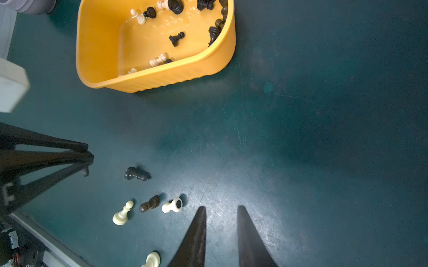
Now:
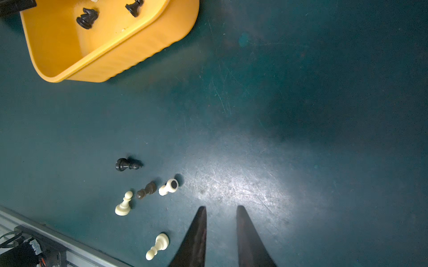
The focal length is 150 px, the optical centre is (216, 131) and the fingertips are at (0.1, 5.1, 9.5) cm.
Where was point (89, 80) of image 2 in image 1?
[121, 90]
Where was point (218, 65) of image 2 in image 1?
[241, 103]
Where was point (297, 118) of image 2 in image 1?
[306, 166]
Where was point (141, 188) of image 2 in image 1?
[145, 201]
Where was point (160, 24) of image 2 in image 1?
[202, 63]
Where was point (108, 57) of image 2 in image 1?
[148, 77]
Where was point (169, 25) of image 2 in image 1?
[208, 64]
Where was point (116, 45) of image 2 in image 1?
[160, 71]
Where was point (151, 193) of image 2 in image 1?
[153, 208]
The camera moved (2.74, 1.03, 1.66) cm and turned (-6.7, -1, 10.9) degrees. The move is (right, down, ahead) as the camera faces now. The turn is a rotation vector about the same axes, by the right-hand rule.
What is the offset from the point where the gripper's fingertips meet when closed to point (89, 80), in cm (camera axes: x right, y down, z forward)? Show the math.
Match in image 1: (121, 90)
Lens distortion: small
Corrected for the turn = (121, 90) rotated by (6.7, 1, -10.9) degrees = (114, 90)
Disparity in x = 114 − 89 = 25 px
Pixels from centre = 114 − 216 = -102 px
Depth = (focal length × move right − pixels from centre × move ahead) ÷ disparity = (150 × 2.74 − (-102) × 1.66) ÷ 25 = (411 − (-169.32)) ÷ 25 = 580.32 ÷ 25 = 23.2 cm
Right of the camera ≈ -19.7 cm
Down from the camera ≈ -7.3 cm
Offset = (right, down, depth) − fingertips = (-19.7, -7.3, 23.2) − (0.1, 5.1, 9.5) = (-19.8, -12.4, 13.7) cm
Is that point where the fingertips would close? no
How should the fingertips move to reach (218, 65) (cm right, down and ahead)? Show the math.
Match in image 1: (241, 103)
Lens distortion: small
Corrected for the turn = (241, 103) rotated by (6.7, 1, -10.9) degrees = (237, 80)
Disparity in x = 237 − 218 = 19 px
Pixels from centre = 237 − 216 = 21 px
Depth = (focal length × move right − pixels from centre × move ahead) ÷ disparity = (150 × 2.74 − 21 × 1.66) ÷ 19 = (411 − 34.86) ÷ 19 = 376.14 ÷ 19 = 19.8 cm
Right of the camera ≈ 0.2 cm
Down from the camera ≈ -8.1 cm
Offset = (right, down, depth) − fingertips = (0.2, -8.1, 19.8) − (0.1, 5.1, 9.5) = (0.1, -13.2, 10.3) cm
Is that point where the fingertips would close? no
